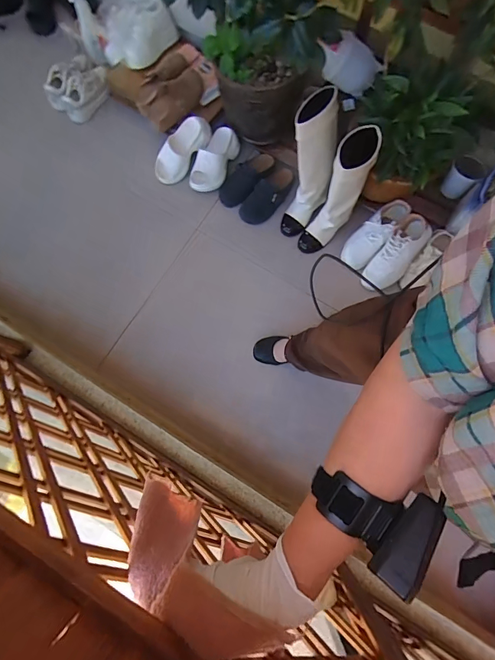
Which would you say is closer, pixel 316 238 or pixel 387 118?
pixel 387 118

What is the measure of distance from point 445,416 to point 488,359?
3.20 inches

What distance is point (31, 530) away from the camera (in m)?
0.31

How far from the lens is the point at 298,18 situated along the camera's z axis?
731 millimetres

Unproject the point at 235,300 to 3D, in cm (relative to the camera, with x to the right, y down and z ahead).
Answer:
(-4.1, -10.3, 131.0)

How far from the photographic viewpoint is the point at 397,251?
1.19m

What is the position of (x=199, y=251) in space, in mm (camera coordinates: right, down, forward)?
(-164, -269, 1271)

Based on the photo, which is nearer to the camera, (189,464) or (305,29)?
(305,29)

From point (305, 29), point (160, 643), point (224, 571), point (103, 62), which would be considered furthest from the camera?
point (103, 62)

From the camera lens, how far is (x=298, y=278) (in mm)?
1288

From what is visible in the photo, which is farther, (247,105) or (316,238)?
(316,238)

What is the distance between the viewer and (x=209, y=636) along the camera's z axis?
28.4cm

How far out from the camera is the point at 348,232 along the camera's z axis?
1306mm

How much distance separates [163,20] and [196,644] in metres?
1.69

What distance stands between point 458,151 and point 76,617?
1.28 m

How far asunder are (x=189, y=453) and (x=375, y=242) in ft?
2.86

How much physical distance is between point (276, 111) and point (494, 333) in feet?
4.03

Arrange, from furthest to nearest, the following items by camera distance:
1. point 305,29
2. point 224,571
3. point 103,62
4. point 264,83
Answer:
point 103,62, point 264,83, point 305,29, point 224,571

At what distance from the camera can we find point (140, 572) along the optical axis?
338 millimetres

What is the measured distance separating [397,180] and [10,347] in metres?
1.19

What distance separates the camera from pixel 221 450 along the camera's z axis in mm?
1105

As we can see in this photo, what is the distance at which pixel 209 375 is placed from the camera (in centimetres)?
130.1

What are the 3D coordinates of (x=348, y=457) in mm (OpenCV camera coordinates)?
(80, 100, 293)
